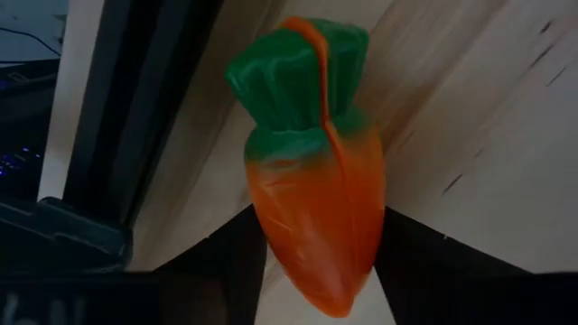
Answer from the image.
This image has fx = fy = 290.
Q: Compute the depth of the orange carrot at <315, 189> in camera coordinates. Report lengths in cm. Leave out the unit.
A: 7.3
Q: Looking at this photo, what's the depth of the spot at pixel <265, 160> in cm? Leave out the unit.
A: 7.4
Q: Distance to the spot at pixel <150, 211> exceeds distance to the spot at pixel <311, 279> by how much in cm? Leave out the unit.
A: 4.2
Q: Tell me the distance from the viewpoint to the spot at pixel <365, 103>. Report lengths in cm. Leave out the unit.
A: 9.2
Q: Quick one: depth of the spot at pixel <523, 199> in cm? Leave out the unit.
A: 9.9
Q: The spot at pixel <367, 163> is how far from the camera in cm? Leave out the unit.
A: 7.6
